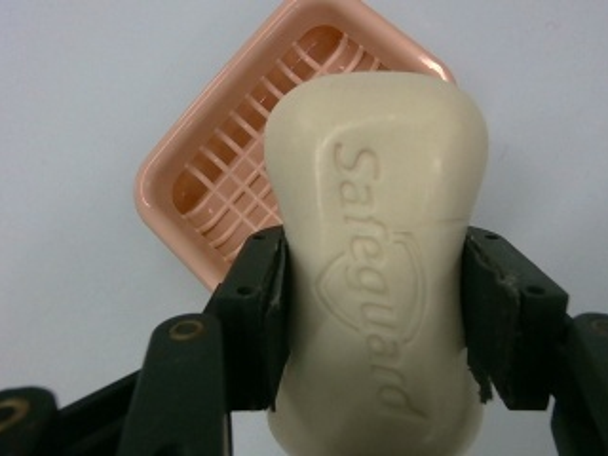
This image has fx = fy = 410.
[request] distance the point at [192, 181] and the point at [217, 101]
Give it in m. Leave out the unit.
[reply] 0.036
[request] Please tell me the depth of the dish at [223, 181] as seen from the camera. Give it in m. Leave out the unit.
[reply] 0.184
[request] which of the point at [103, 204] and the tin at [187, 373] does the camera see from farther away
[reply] Not in this picture.
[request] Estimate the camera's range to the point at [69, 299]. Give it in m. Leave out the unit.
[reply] 0.212
